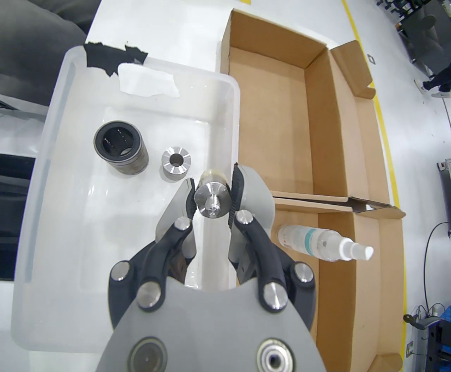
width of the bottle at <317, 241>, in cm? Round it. 4 cm
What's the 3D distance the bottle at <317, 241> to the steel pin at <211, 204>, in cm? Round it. 18 cm
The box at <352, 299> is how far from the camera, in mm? 246 mm
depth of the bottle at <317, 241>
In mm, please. 215 mm
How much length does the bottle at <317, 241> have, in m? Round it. 0.13 m
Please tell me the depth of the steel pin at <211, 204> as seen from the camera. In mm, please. 106 mm
